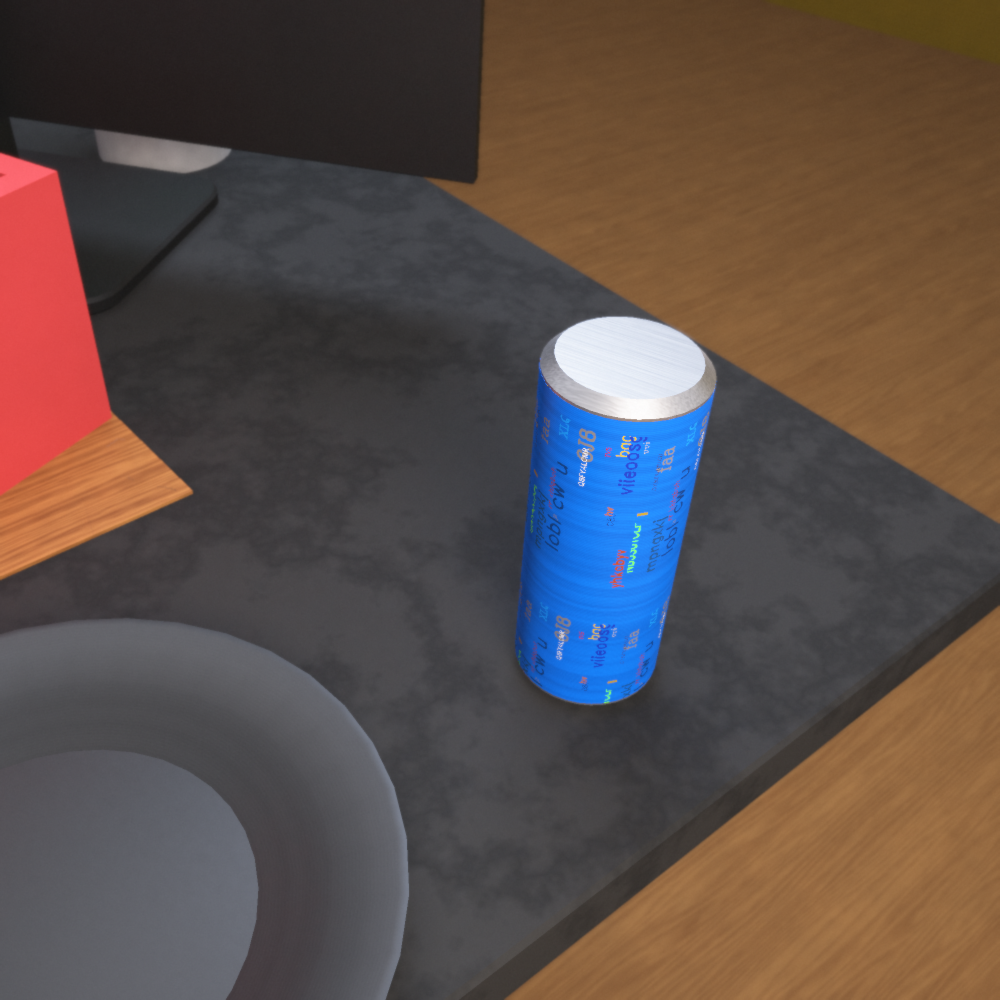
Please tell me the depth of the can at 608,503 as seen from the camera. Use cm. 32.4
Depth reading at the point at 382,949? Use cm. 29.7
Give me the depth of the point at 362,357. Use cm. 55.6
What's the front-to-back distance from the point at 256,681 to the point at 818,292, relative to the camera? Use cm. 171.6
What depth would a depth sensor at the camera report for the point at 292,163? Use cm. 73.4
